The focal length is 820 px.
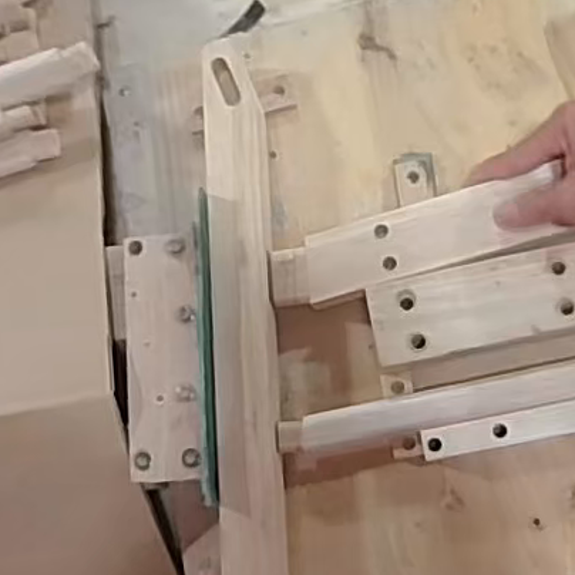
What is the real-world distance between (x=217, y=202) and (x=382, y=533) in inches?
10.25

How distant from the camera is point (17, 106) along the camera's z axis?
600 millimetres

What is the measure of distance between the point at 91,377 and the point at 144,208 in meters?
0.152

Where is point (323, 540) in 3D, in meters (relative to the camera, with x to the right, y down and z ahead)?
(0.026, 0.180, 0.566)

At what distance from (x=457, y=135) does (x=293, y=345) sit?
19.6 centimetres

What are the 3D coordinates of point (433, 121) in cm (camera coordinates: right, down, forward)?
(10.9, -12.1, 61.9)

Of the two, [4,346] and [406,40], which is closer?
[4,346]

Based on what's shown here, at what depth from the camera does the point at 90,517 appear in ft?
1.899

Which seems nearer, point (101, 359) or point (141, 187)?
point (101, 359)

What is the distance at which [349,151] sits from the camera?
24.73 inches

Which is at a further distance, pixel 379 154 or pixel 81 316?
pixel 379 154

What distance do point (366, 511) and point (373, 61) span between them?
1.097 feet

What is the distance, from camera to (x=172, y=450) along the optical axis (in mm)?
543

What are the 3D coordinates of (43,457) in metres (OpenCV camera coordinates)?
(-0.168, 0.118, 0.564)

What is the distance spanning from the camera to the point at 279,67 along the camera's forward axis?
0.645m

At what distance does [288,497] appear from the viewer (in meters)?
0.577

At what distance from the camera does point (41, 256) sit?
58.6 centimetres

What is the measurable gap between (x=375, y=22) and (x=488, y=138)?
4.91 inches

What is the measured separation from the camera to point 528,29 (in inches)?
24.23

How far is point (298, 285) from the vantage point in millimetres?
582

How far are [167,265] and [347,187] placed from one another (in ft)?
0.494
